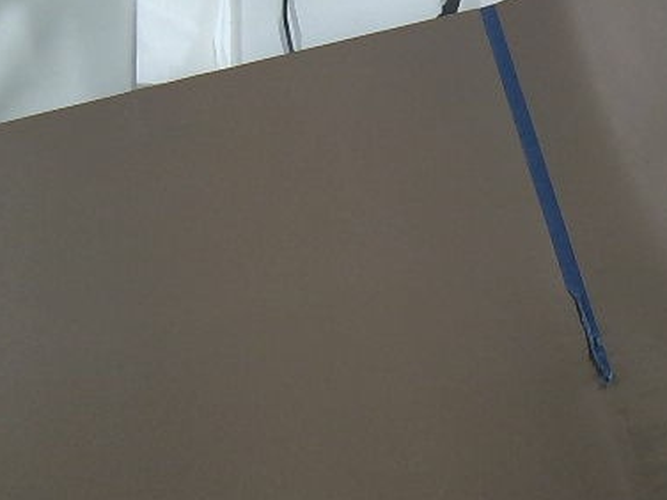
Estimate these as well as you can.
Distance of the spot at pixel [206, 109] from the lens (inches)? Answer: 21.3 inches
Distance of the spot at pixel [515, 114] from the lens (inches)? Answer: 19.8 inches
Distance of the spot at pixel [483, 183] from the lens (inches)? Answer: 19.3 inches
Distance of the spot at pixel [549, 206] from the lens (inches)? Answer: 18.8 inches
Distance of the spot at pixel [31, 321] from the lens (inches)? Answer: 19.9 inches
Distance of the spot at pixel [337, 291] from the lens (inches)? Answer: 18.9 inches
